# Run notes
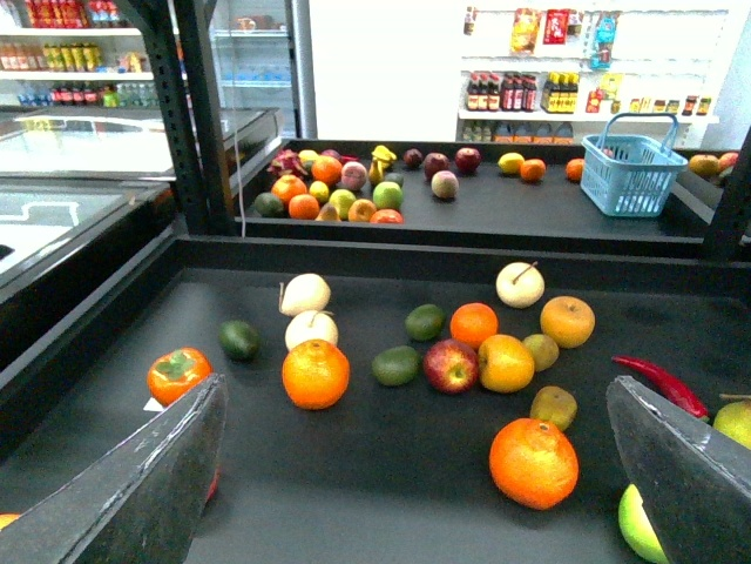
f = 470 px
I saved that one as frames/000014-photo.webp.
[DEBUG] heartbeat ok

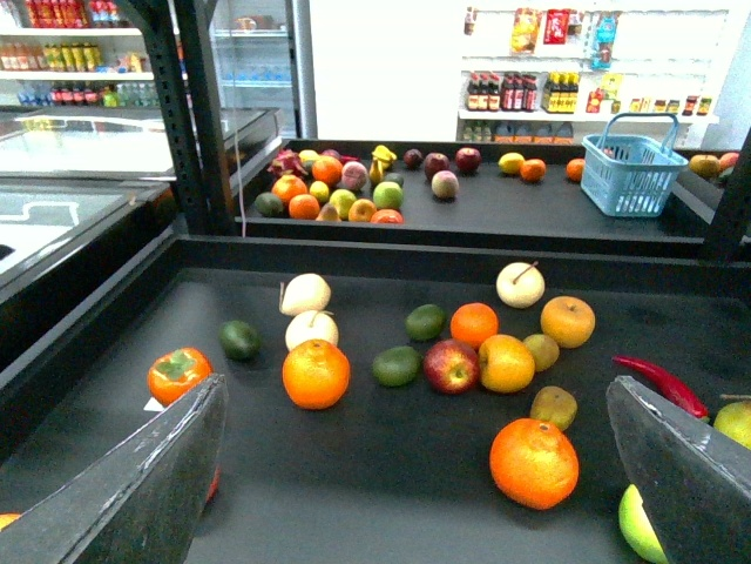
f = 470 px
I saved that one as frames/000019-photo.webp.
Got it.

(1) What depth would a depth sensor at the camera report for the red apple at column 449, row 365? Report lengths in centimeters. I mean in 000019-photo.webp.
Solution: 66.5
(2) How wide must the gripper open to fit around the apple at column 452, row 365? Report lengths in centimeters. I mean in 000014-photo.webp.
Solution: 7.6
